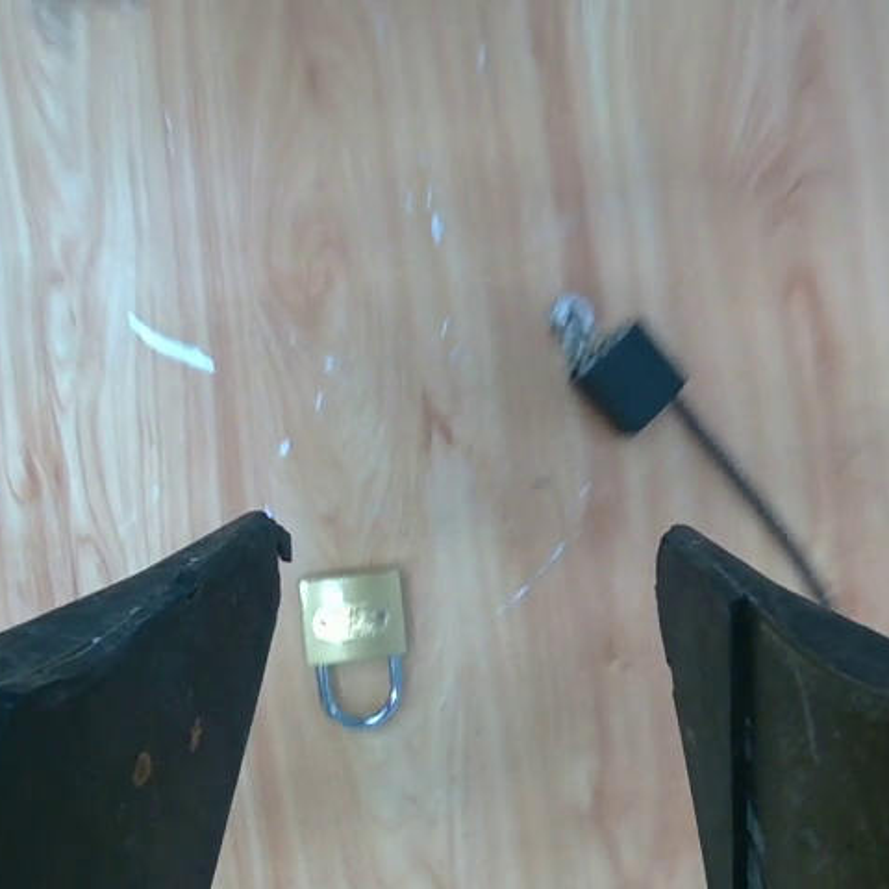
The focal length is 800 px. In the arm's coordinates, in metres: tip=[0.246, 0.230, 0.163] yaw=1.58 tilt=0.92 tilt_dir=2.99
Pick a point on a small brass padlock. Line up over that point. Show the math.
Small brass padlock: pixel (356, 621)
Going straight down, the gripper lands at: (403, 499)
Error right in the picture ≈ -0.017 m
Error up in the picture ≈ -0.044 m
Picture right, in the arm's axes = (cos(yaw), sin(yaw)) = (cos(1.58), sin(1.58)) = (-0.009, 1.000)
Picture up, in the arm's axes = (-sin(yaw), cos(yaw)) = (-1.000, -0.009)
Move = error right × picture right + error up × picture up = -0.017 × (-0.009, 1.000) + (-0.044) × (-1.000, -0.009) = (0.044, -0.017) m
Goal = tip + move = (0.246, 0.230) + (0.044, -0.017) = (0.290, 0.213) m
Distance to move = √(0.044² + (-0.017)²) = 0.047 m
Lined up before moving (within 0.02 m)? 0.047 ≥ 0.02, so no
